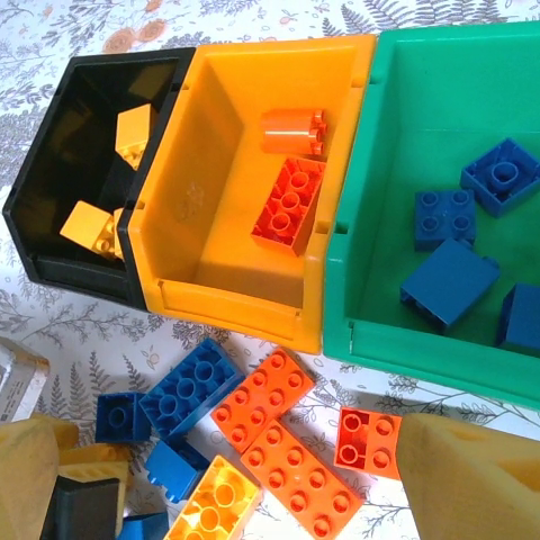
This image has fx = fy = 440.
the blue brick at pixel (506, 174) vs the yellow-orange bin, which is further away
the yellow-orange bin
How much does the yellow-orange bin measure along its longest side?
18.1 centimeters
